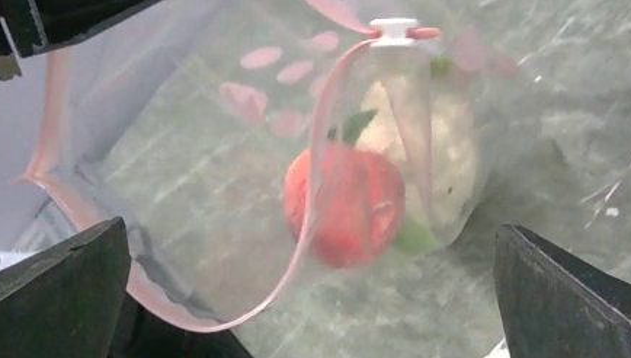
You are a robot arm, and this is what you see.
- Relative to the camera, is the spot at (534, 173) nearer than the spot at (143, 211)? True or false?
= true
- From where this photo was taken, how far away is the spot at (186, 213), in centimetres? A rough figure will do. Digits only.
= 64
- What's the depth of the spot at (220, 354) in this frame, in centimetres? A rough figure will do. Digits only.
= 54
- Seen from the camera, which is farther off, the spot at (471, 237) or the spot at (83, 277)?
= spot at (471, 237)
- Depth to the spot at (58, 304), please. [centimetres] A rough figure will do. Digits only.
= 12
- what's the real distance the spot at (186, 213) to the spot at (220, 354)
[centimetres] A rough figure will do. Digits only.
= 16
